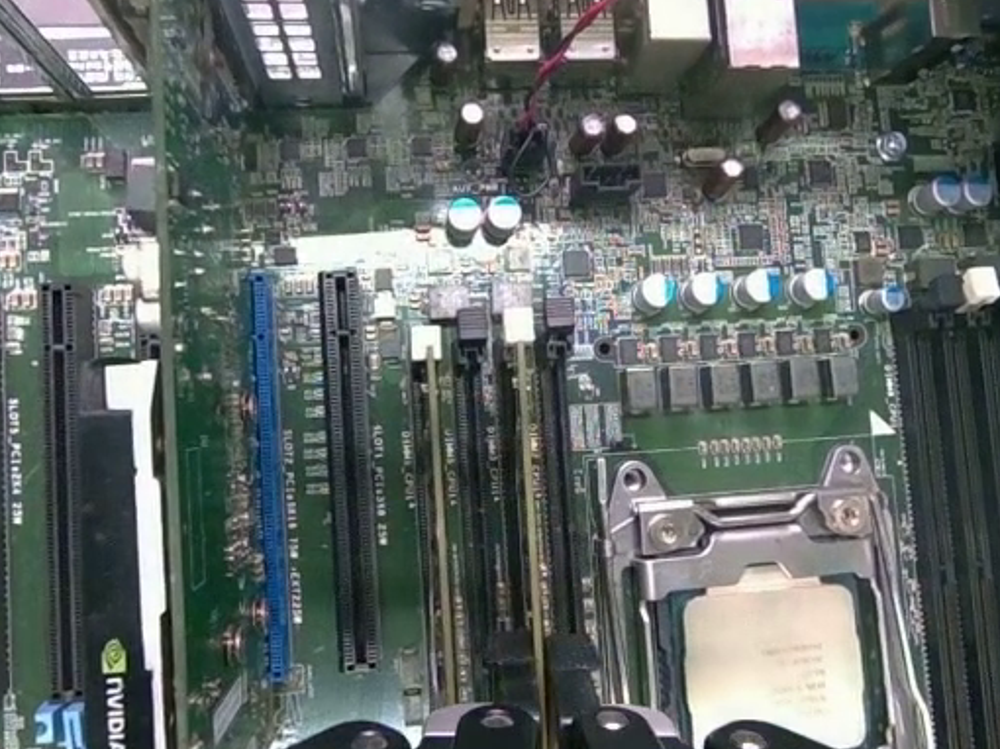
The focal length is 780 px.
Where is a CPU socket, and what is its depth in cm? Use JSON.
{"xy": [767, 632], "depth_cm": 18.2}
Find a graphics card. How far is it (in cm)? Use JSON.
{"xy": [108, 673], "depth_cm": 10.8}
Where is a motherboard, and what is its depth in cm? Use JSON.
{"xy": [789, 200], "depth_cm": 20.0}
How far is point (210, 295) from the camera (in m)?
0.133
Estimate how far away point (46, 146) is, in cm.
18.0
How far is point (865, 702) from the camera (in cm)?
18.4
